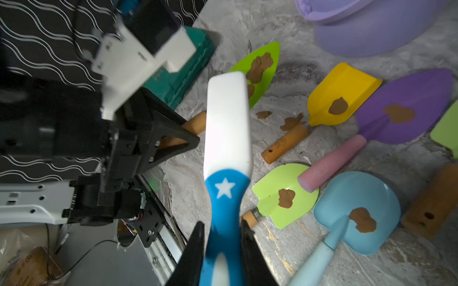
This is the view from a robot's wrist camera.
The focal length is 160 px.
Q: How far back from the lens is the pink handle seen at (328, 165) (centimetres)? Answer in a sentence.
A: The z-distance from the camera to the pink handle seen at (328, 165) is 22 centimeters.
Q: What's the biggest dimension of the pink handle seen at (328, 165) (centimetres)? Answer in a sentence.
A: In the real world, the longest dimension of the pink handle seen at (328, 165) is about 11 centimeters.
